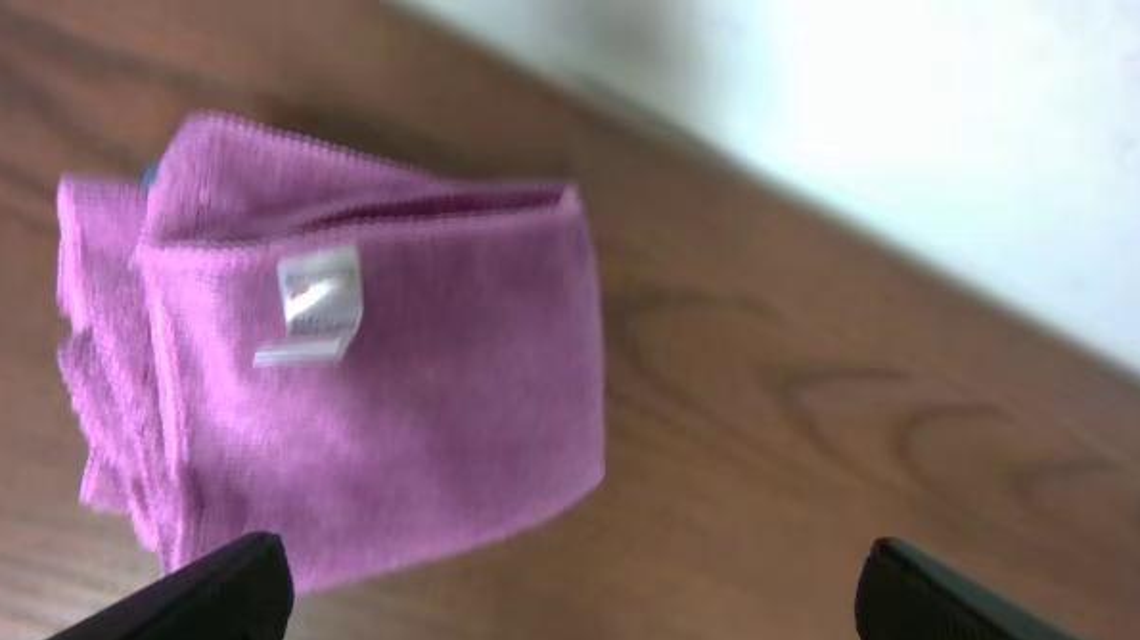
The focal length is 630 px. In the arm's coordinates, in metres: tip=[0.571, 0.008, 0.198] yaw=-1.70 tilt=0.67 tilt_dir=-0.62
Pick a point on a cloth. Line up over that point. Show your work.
Cloth: pixel (395, 453)
Going straight down, the gripper lands at: (447, 494)
Offset right in the picture: about -0.016 m
Offset up in the picture: about 0.012 m
Picture right, in the arm's axes = (cos(yaw), sin(yaw)) = (cos(-1.70), sin(-1.70)) = (-0.129, -0.992)
Picture up, in the arm's axes = (-sin(yaw), cos(yaw)) = (0.992, -0.129)
Move = offset right * picture right + offset up * picture up = -0.016 * (-0.129, -0.992) + 0.012 * (0.992, -0.129) = (0.014, 0.014) m
Goal = tip + move = (0.571, 0.008) + (0.014, 0.014) = (0.585, 0.022) m
Length of the move = sqrt(0.014^2 + 0.014^2) = 0.01980 m
Lined up before moving (within 0.02 m)? 0.01980 < 0.02, so yes
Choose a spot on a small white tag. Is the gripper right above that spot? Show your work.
Small white tag: pixel (319, 276)
Going straight down, the gripper lands at: (447, 494)
Offset right in the picture: about -0.039 m
Offset up in the picture: about 0.057 m
Picture right, in the arm's axes = (cos(yaw), sin(yaw)) = (cos(-1.70), sin(-1.70)) = (-0.129, -0.992)
Picture up, in the arm's axes = (-sin(yaw), cos(yaw)) = (0.992, -0.129)
Move = offset right * picture right + offset up * picture up = -0.039 * (-0.129, -0.992) + 0.057 * (0.992, -0.129) = (0.062, 0.031) m
Goal = tip + move = (0.571, 0.008) + (0.062, 0.031) = (0.633, 0.039) m
Length of the move = sqrt(0.062^2 + 0.031^2) = 0.069 m
Lined up (within 0.02 m)? 0.069 >= 0.02, so no
